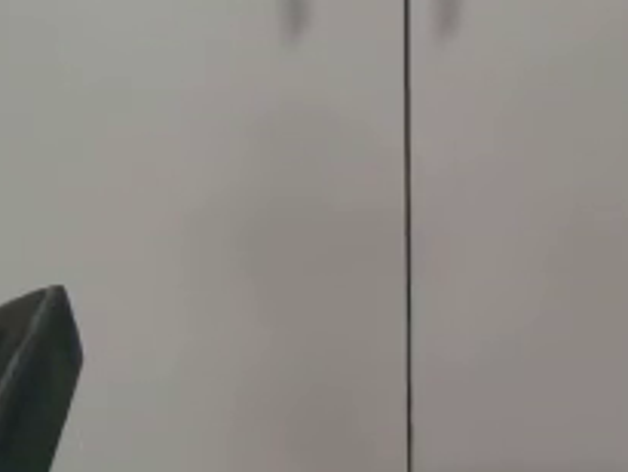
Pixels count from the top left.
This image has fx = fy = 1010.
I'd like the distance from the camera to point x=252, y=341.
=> 0.681 meters.
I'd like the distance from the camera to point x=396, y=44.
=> 0.558 meters.
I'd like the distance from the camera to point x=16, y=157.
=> 0.606 meters.
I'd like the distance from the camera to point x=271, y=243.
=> 0.635 meters.
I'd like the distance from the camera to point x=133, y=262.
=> 0.647 meters.
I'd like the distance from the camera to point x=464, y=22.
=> 0.550 meters.
